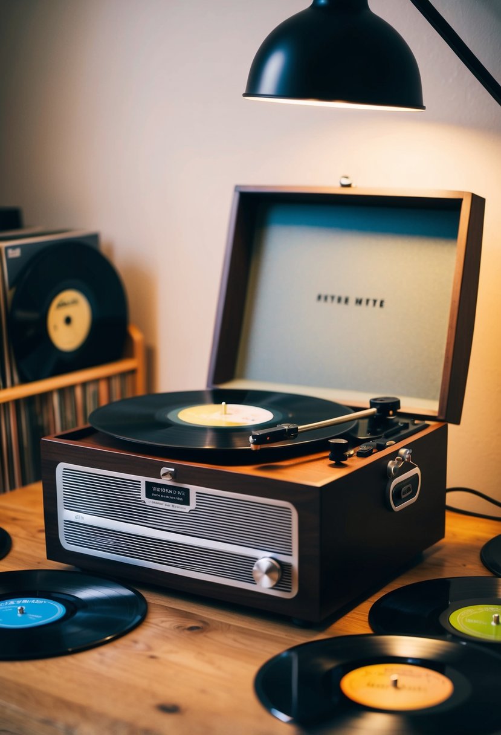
the vinyl record on turntable @ (214, 419) depth (from camera): 1.49 meters
less depth (the record player lid vs the speaker grille @ (193, 523)): the speaker grille
the yellow record label @ (397, 686) distance to camera: 1.22 meters
viewer distance to the surface at (403, 63): 1.38 meters
Euclidean distance the surface at (175, 197) to the vinyl record on turntable @ (214, 419): 0.52 meters
the surface at (38, 328) distance from viewpoint: 1.79 meters
the surface at (274, 379) z-depth: 1.73 meters
